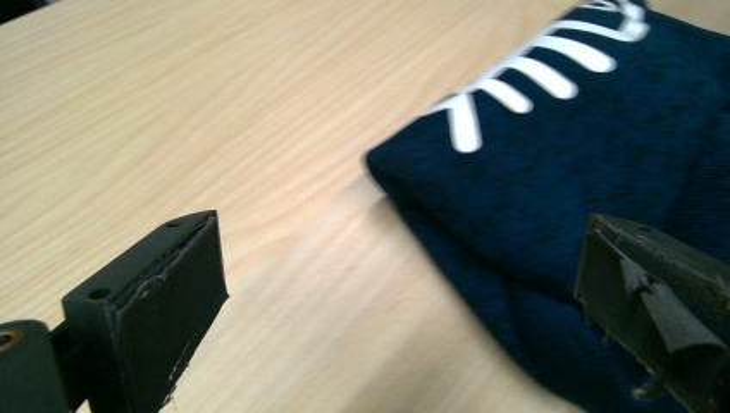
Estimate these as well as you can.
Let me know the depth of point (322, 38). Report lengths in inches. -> 11
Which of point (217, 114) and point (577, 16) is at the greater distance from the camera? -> point (217, 114)
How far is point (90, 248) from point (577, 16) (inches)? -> 11
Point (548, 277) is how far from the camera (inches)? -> 6
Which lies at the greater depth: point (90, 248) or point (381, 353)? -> point (90, 248)
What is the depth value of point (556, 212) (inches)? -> 6
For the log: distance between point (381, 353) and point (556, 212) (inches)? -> 4
